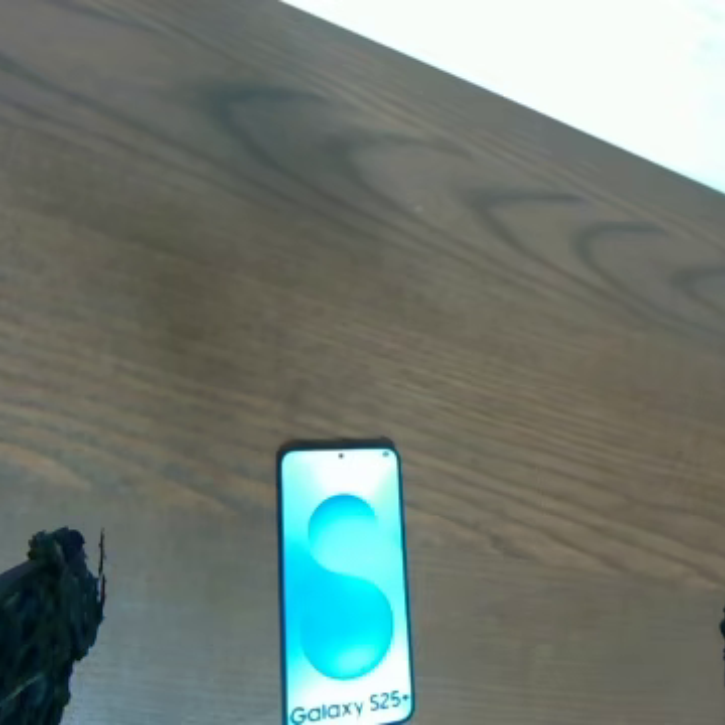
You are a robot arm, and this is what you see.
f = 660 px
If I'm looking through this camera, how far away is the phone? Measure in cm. Roughly 38.0 centimeters.
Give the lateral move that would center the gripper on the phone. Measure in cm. Best guess: 4.1 centimeters to the left.
